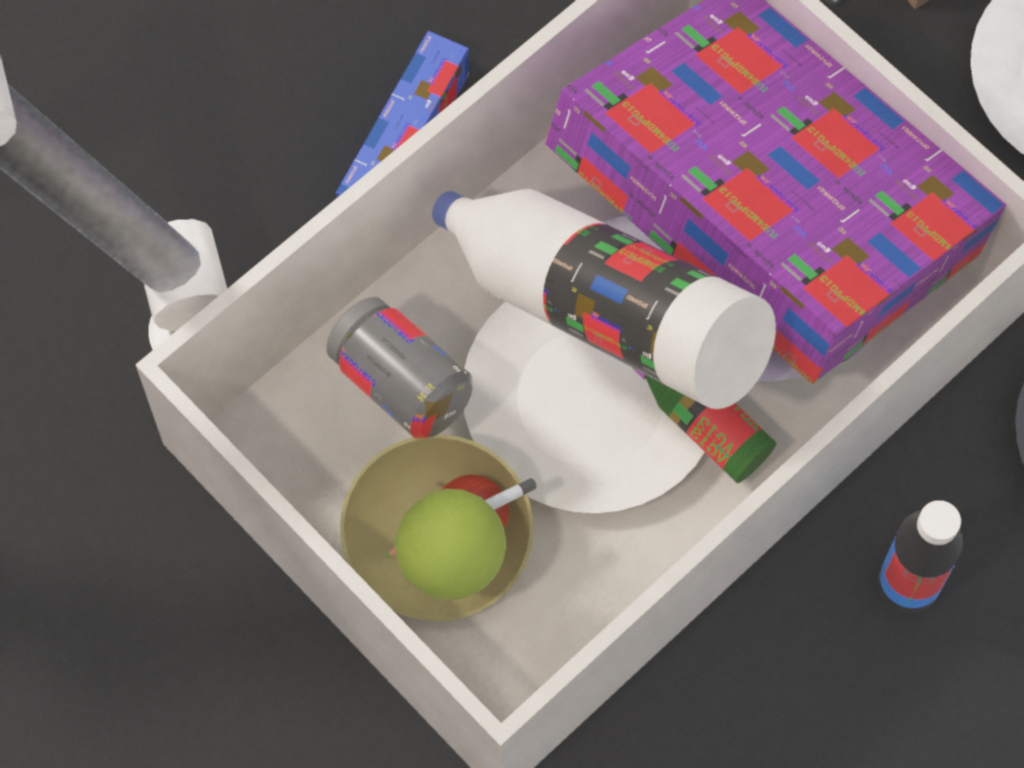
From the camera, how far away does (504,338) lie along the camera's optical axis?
2.082 meters

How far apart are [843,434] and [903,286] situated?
123mm

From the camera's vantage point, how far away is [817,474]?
6.394 ft

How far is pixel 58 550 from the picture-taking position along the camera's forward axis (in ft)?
6.660

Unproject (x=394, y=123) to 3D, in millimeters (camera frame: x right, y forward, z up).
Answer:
(-98, 2121, 218)

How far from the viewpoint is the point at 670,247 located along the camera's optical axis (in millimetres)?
1970

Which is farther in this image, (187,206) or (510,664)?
(187,206)

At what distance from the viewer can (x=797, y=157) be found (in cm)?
197.3

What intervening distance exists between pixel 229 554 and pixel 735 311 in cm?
47.7

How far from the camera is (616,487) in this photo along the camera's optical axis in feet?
6.677

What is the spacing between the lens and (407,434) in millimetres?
2065

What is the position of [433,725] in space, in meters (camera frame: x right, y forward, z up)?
(-0.061, 1.968, -0.265)

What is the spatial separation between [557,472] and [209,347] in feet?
0.986

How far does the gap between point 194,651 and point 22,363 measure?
0.289 m

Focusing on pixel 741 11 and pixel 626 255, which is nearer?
pixel 626 255

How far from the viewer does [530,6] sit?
7.277ft

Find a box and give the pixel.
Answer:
(774, 175)

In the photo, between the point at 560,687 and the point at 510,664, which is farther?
the point at 510,664
